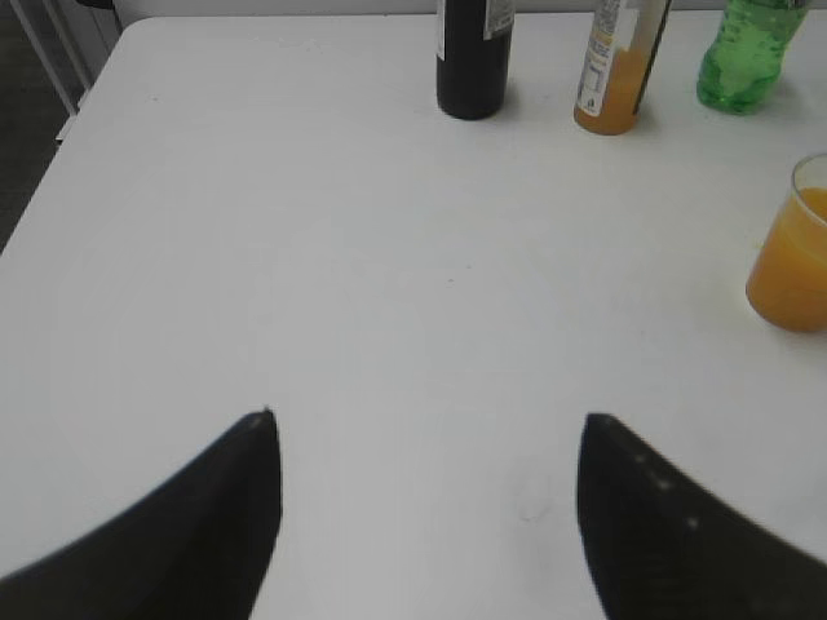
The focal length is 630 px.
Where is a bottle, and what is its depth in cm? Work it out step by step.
Position in the image: (472, 26)
Endpoints: (437, 60), (508, 60)
Span in the image = 508 − 437 = 71 px
True span ≈ 5.6 cm
Distance = focal length × true span / span in the image = 630 × 5.6 / 71 = 49.7 cm
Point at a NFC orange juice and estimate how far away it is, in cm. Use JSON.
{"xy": [788, 280], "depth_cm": 37.1}
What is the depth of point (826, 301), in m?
0.365
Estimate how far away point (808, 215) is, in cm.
34.1
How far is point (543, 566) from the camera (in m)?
0.305
